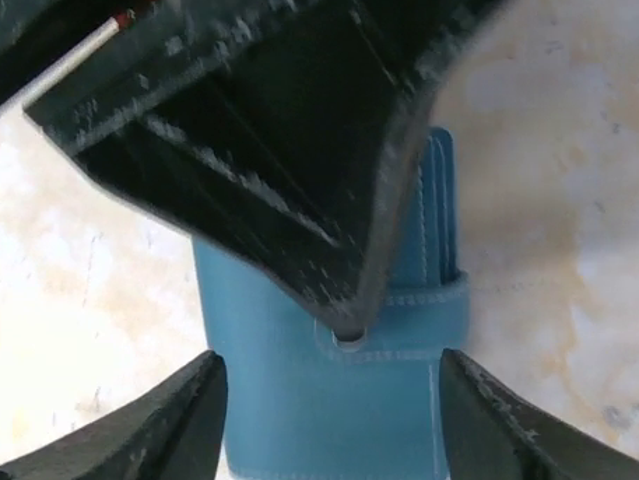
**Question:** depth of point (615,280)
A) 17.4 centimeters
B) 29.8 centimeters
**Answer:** A

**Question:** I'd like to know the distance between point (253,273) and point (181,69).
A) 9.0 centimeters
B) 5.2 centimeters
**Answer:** A

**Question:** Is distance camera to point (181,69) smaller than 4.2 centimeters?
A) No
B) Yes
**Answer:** A

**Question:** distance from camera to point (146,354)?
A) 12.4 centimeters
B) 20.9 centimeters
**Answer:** B

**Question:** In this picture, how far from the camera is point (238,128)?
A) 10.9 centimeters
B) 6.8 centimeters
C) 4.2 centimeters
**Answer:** A

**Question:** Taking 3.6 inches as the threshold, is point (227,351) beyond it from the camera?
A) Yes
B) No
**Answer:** A

